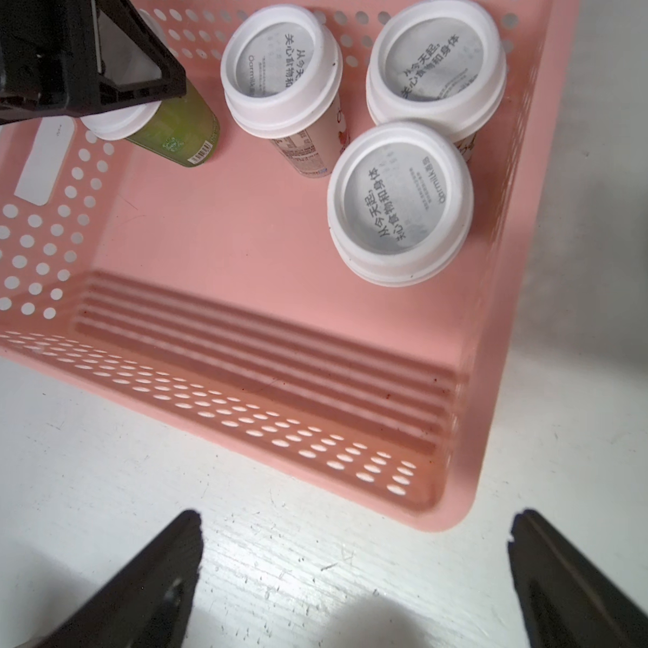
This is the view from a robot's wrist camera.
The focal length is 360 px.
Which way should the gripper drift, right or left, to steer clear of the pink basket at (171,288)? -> right
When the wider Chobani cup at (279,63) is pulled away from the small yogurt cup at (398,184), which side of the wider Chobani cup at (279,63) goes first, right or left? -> left
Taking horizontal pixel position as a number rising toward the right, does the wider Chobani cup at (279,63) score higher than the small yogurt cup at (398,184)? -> no
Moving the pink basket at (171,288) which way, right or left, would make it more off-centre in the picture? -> left
